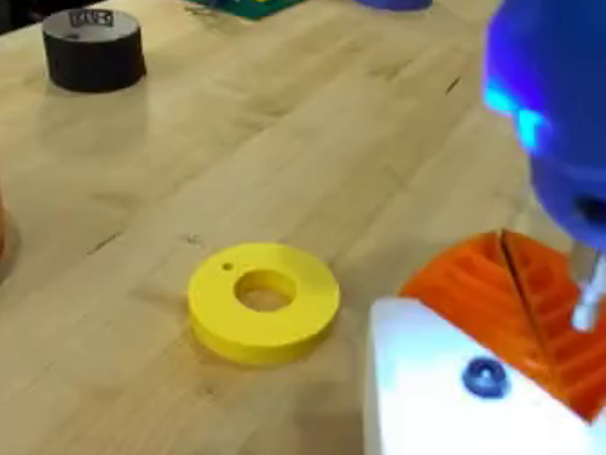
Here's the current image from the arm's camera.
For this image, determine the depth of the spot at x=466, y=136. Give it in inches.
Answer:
approx. 23.6 inches
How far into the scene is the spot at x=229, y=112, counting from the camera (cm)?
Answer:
approx. 59.8 centimetres
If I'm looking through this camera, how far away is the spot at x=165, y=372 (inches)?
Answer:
approx. 14.1 inches
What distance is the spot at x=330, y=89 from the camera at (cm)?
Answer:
approx. 65.3 centimetres
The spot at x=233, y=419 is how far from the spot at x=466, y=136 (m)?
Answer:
approx. 0.369 metres
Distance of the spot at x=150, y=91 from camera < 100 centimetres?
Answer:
yes
